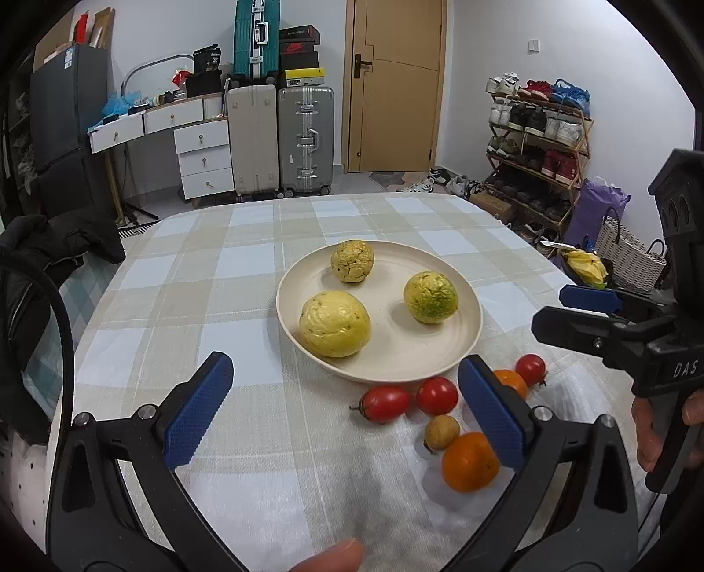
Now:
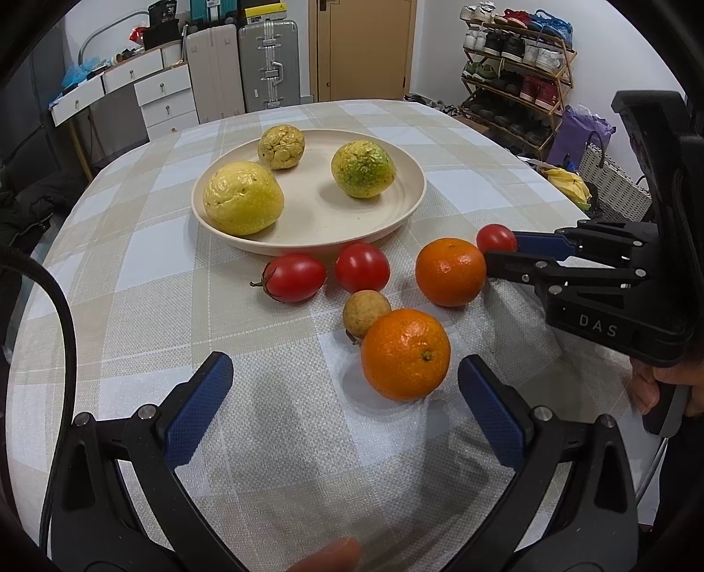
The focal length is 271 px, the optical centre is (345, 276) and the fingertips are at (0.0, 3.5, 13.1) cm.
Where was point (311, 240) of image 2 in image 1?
[392, 367]
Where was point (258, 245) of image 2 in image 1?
[357, 375]
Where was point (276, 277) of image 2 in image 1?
[374, 406]
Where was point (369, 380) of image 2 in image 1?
[447, 483]
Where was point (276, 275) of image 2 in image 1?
[374, 404]
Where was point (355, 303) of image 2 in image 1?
[438, 427]
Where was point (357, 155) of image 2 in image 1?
[431, 291]
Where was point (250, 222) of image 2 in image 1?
[345, 350]
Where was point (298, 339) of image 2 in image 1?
[388, 451]
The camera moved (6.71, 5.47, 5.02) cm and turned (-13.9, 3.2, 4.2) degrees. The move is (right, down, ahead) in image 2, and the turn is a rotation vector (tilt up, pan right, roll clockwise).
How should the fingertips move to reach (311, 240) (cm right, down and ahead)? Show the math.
Match in image 1: (392, 367)
Lens distortion: small
Corrected for the turn = (392, 367) rotated by (13.9, -3.2, -4.2) degrees = (378, 295)
Shift in x = 378 − 311 = 67 px
Pixels from centre = 378 − 345 = 33 px
Depth = (focal length × move right − pixels from centre × move ahead) / shift = (271 × 6.71 − 33 × 5.02) / 67 = (1818.41 − 165.66) / 67 = 1652.75 / 67 = 24.7 cm
Right of the camera = (x − centre x) × depth / focal length = (311 − 345) × 24.7 / 271 = -3.1 cm
Down from the camera = (y − centre y) × depth / focal length = (240 − 276) × 24.7 / 271 = -3.3 cm
Offset = (right, down, depth) − fingertips = (-3.1, -3.3, 24.7) − (0.0, 3.5, 13.1) = (-3.1, -6.8, 11.6) cm
Is that point where the fingertips would close? no
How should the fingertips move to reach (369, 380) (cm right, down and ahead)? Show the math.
Match in image 1: (447, 483)
Lens distortion: too large to triangulate
Depth ≈ 14.2 cm
Right of the camera ≈ 1.3 cm
Down from the camera ≈ 5.8 cm
Offset = (right, down, depth) − fingertips = (1.3, 5.8, 14.2) − (0.0, 3.5, 13.1) = (1.3, 2.3, 1.1) cm
Is that point where the fingertips would close? no
